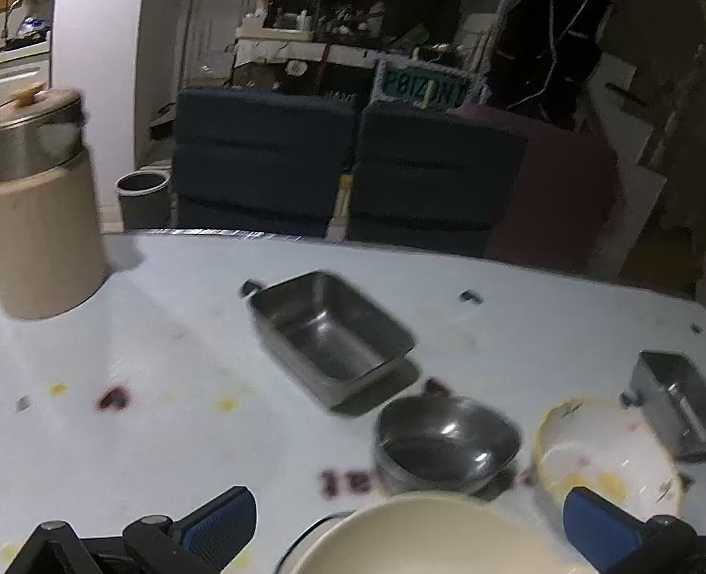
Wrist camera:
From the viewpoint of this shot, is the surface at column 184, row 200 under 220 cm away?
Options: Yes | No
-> Yes
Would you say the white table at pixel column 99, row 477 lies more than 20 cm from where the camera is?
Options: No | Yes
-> Yes
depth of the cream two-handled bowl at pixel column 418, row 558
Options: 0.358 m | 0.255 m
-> 0.255 m
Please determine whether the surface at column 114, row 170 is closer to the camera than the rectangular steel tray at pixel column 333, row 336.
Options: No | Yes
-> No
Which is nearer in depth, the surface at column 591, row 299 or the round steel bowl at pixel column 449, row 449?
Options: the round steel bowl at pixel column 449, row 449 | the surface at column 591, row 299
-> the round steel bowl at pixel column 449, row 449
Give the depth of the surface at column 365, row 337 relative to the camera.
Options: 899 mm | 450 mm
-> 450 mm
